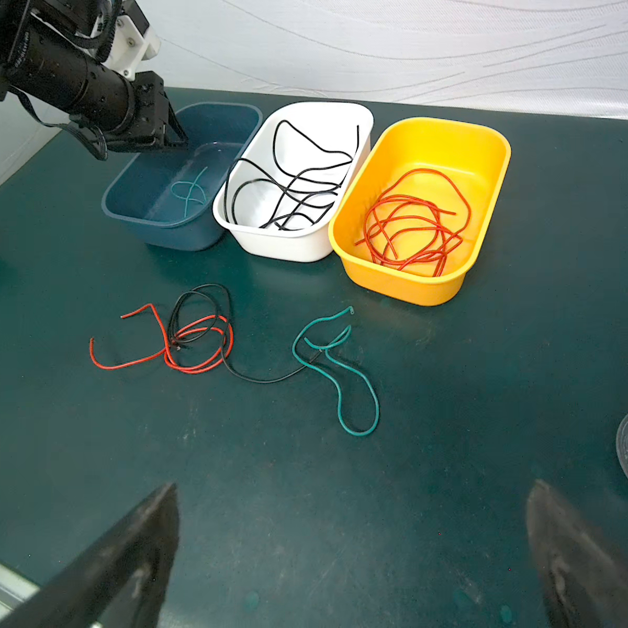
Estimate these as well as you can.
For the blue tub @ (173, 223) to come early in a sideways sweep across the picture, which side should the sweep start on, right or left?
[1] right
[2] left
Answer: [2]
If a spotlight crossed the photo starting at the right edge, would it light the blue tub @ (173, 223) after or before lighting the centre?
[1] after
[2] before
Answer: [1]
